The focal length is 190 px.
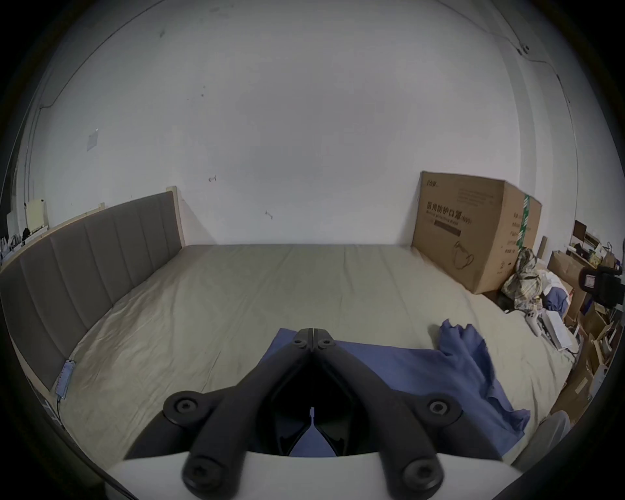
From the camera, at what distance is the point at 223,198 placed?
0.95 meters

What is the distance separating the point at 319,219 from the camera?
1.05m

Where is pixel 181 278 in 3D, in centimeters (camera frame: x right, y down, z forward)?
(-55.2, 11.9, 64.4)

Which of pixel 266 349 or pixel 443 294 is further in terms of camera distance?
pixel 443 294

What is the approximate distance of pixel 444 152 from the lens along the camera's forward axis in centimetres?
90.8

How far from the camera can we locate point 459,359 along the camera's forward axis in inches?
12.14

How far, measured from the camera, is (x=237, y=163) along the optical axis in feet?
2.91

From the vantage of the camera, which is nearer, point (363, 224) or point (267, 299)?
point (267, 299)

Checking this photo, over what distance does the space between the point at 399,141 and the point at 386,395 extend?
1.19 m

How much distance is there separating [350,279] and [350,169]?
0.61m

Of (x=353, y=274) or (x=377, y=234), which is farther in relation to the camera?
(x=377, y=234)

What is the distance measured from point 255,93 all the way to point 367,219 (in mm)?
989

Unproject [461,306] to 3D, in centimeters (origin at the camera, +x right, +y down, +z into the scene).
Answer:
(54.9, 20.7, 52.0)

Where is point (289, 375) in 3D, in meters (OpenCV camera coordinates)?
(-0.010, 0.054, 0.068)

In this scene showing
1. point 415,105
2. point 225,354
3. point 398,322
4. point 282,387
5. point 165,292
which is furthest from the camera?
point 415,105

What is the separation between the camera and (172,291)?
0.56 metres

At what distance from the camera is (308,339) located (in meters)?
0.10

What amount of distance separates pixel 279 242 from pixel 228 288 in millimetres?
513

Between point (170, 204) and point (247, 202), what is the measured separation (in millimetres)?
474

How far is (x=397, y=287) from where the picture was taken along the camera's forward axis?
2.150 feet

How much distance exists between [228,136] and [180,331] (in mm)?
959

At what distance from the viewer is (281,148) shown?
2.881ft

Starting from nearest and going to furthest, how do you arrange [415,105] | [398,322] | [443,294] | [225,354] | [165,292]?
1. [225,354]
2. [398,322]
3. [165,292]
4. [443,294]
5. [415,105]
